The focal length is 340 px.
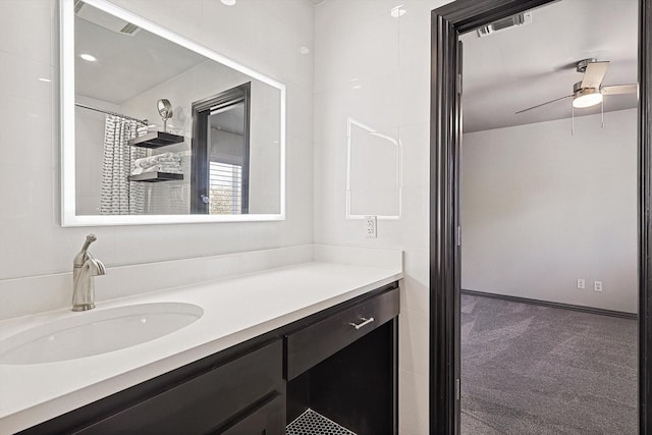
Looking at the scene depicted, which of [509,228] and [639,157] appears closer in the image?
[639,157]

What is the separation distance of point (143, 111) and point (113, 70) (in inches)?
6.2

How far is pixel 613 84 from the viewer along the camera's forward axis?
3.33 meters

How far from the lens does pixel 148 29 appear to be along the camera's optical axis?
4.25 ft

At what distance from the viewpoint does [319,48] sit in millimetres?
2059

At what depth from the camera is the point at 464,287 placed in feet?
16.9

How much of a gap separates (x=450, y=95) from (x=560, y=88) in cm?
255

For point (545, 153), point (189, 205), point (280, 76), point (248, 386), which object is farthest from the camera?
point (545, 153)

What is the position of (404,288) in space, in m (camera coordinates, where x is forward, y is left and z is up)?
(1.69, -0.39, -0.35)

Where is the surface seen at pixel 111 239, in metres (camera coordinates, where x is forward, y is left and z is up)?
(1.19, 0.74, -0.08)

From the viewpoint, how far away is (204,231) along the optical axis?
1.49 meters

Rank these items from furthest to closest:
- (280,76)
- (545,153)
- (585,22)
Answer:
(545,153) > (585,22) > (280,76)

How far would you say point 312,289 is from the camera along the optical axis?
1.30m

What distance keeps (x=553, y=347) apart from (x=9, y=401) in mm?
3576

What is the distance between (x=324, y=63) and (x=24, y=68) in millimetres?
1430

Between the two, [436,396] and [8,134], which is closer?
[8,134]

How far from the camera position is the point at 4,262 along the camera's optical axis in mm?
965

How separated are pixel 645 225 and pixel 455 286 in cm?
71

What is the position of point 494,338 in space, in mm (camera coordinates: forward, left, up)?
(3156, -1557, -1119)

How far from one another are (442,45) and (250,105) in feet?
3.13

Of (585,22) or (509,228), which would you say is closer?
(585,22)

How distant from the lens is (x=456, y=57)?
1607mm

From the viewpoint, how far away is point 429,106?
1.61m
